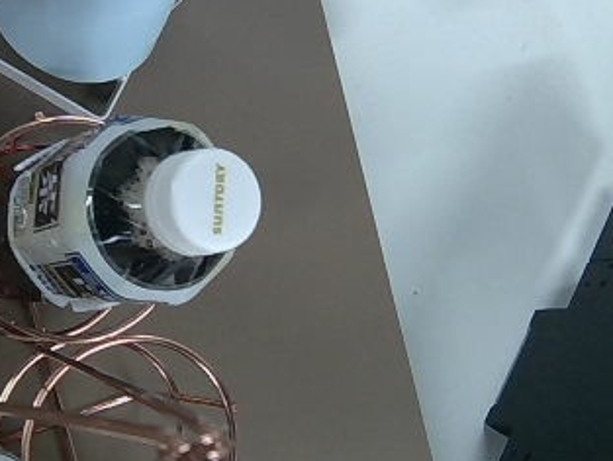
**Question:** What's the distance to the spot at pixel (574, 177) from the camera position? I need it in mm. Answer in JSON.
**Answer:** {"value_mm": 779}

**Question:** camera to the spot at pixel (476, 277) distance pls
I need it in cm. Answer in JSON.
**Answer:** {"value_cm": 71.4}

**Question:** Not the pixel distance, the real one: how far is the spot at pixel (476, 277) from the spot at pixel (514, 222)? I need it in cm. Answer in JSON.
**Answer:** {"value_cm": 6.0}

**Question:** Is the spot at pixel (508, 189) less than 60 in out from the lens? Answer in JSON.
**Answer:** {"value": true}

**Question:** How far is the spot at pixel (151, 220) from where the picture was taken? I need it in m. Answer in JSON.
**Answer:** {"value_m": 0.298}

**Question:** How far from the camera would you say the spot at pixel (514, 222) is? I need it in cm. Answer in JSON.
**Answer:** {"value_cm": 74.0}

